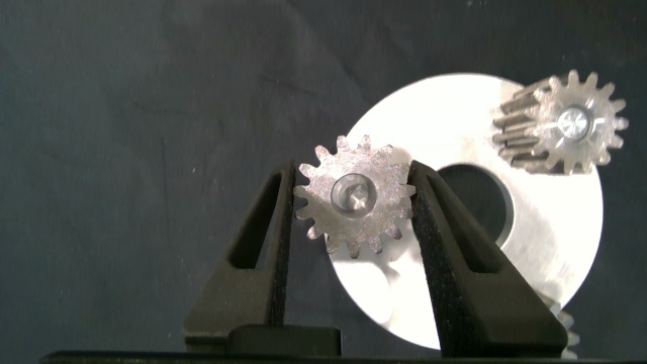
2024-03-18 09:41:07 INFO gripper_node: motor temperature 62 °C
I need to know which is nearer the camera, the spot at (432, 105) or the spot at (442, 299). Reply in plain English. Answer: The nearer one is the spot at (442, 299).
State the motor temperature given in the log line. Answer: The motor temperature is 62 °C.
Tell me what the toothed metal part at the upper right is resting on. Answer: It is resting on the pale round disc.
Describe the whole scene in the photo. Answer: A black two-fingered gripper holds a silver metal gear above a dark surface. Behind it lies a pale, shiny disc with a round hole in the middle. Another metal gear stands on the disc at the upper right, and part of a toothed metal piece shows at the lower right.
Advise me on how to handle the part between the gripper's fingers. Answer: Keep a steady, even grip on the gear's sides and avoid knocking its teeth against anything.
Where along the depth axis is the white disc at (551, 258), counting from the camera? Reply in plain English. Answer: The depth is 16.7 cm.
